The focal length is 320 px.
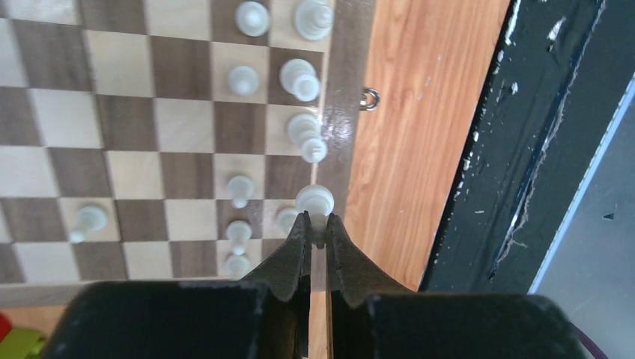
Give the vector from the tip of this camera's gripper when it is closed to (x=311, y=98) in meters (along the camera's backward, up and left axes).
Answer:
(-0.025, 0.063, 0.005)

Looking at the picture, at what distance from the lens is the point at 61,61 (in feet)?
0.51

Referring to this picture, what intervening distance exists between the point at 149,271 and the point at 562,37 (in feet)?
1.08

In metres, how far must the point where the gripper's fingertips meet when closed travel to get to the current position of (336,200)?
0.07

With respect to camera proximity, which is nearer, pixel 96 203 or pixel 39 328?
pixel 96 203

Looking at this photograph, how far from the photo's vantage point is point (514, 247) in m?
0.30

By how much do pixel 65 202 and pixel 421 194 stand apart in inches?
9.50

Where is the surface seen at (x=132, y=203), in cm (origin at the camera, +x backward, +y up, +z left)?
(-19.3, -1.3, 11.5)

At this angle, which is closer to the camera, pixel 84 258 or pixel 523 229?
pixel 84 258

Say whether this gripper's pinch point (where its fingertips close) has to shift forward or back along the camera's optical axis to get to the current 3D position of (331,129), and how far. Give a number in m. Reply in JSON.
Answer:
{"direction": "forward", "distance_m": 0.048}

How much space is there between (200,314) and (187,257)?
0.20 meters

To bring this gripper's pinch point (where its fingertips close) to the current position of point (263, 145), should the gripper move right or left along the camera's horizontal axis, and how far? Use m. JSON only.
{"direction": "left", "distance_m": 0.034}

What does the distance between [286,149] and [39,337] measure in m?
0.25

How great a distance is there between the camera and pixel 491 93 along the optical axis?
0.24 meters

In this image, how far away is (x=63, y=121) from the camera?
16.7cm

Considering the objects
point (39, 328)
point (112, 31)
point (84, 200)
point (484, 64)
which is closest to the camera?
point (112, 31)

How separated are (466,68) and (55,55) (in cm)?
24.0

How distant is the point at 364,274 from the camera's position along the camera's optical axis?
81 mm

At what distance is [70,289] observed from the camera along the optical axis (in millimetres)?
210

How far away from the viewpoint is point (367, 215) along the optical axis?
0.26 metres

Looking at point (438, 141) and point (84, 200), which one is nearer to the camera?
point (84, 200)

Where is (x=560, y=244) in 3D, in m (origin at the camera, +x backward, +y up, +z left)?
(-0.314, -0.061, -0.232)

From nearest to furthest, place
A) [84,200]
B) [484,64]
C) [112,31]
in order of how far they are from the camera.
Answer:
[112,31], [84,200], [484,64]

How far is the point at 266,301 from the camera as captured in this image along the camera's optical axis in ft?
0.11

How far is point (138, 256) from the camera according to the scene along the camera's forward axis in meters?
0.21

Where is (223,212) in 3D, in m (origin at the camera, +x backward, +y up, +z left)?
(-0.207, -0.019, 0.064)

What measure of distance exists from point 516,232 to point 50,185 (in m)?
0.35
